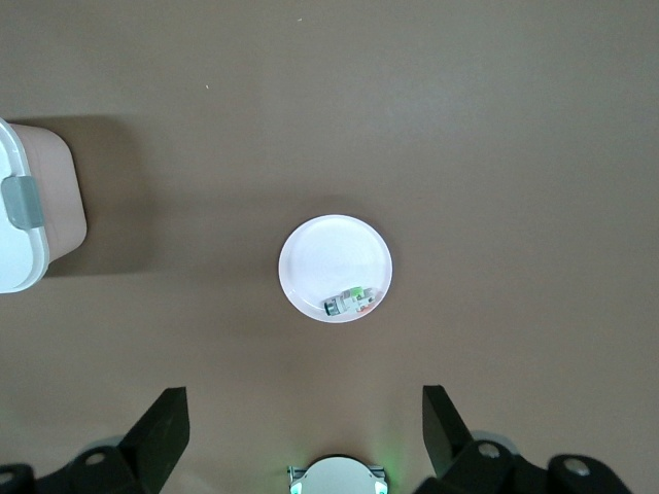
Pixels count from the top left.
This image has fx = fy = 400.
distance from camera to the spot at pixel [276, 30]: 57.2 cm.
the spot at pixel [170, 148] depth value: 62.1 cm.
the pink plate at pixel [330, 258] or the spot at pixel [102, 451] farther away: The pink plate at pixel [330, 258].
the spot at pixel [628, 295] distance from viewpoint: 66.1 cm.
the pink plate at pixel [330, 258] to the spot at pixel [170, 148] dist: 30.6 cm.
depth of the spot at pixel [424, 179]: 62.2 cm.
